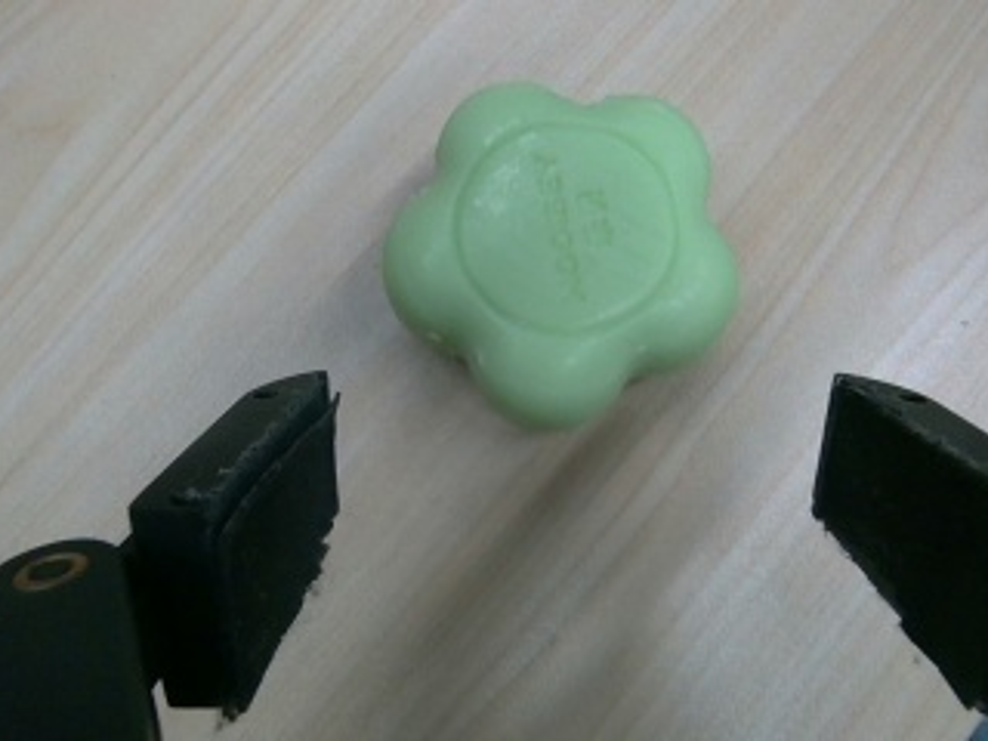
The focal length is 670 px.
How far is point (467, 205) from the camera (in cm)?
11.7
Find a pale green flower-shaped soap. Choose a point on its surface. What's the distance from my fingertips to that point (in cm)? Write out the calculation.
Where the fingertips would meet: pixel (576, 415), depth ≈ 11.4 cm
Pale green flower-shaped soap: pixel (560, 267), depth ≈ 11.5 cm
Forward = object depth - fingertip depth = 11.5 - 11.4 = 0.1 cm
Right of the fingertips ≈ -0.3 cm
Down from the fingertips ≈ -2.5 cm
Total distance = √(forward² + right² + down²) = √(0.1² + (-0.3)² + (-2.5)²) = 2.5 cm
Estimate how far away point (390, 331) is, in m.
0.15
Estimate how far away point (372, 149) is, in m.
0.16
